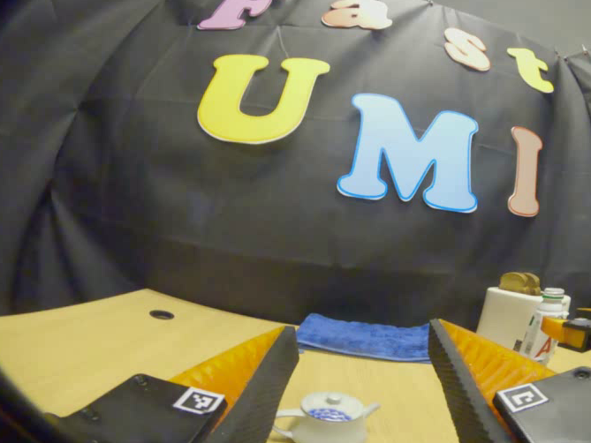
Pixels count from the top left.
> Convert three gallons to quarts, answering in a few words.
12 quarts
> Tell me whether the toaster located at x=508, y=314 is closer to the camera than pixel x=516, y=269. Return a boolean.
true
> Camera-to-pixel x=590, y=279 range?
52 cm
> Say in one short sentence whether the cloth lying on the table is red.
No, the cloth on the table is blue.
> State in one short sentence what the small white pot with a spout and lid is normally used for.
It is normally used for brewing and pouring tea.
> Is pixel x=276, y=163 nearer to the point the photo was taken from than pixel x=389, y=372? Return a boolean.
false
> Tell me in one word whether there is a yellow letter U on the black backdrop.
Yes
